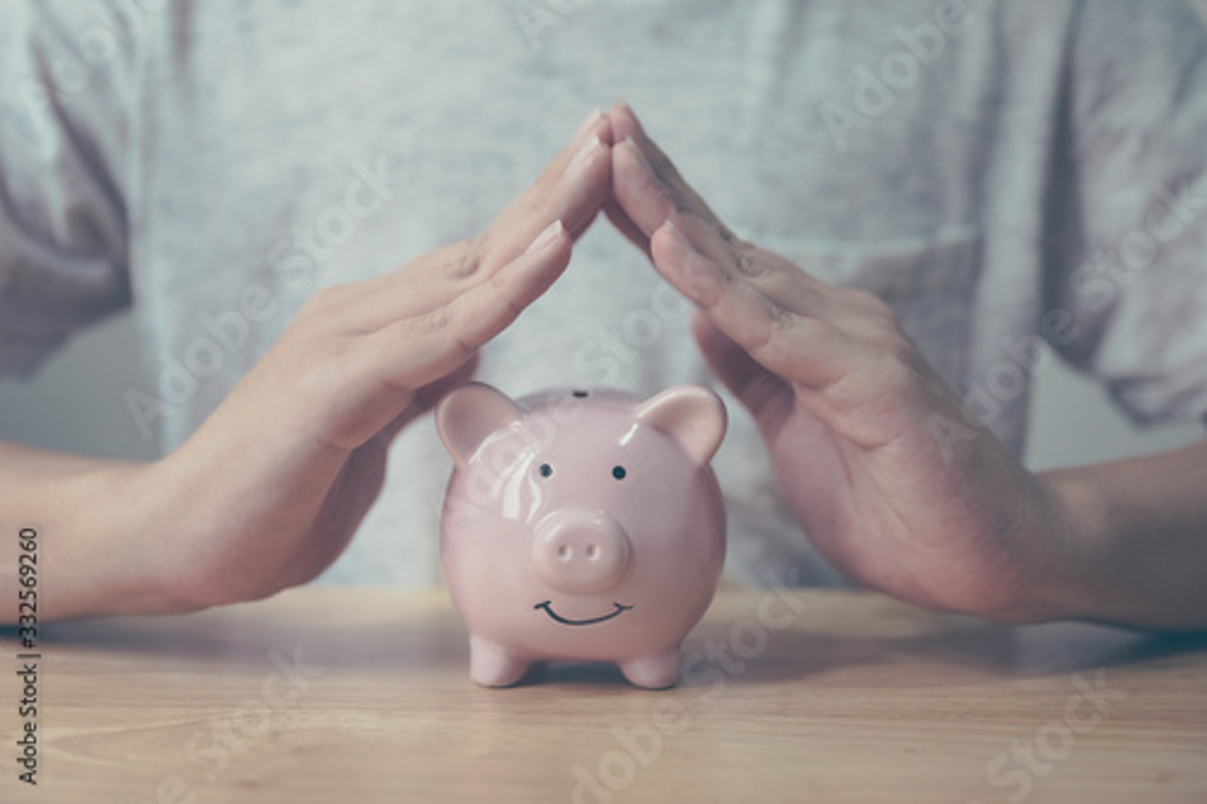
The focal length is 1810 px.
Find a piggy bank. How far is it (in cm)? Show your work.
Pixel: (580, 527)
Edge pixels: (558, 657), (604, 389)
Apparent size = √((604 − 558)² + (657 − 389)²) = 272 px
True size ≈ 7.3 cm
Distance from the camera = focal length × true size ÷ apparent size = 1810 × 7.3 ÷ 272 = 48.6 cm
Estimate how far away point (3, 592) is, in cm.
54.5
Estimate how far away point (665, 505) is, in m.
0.486
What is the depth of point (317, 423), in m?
0.491
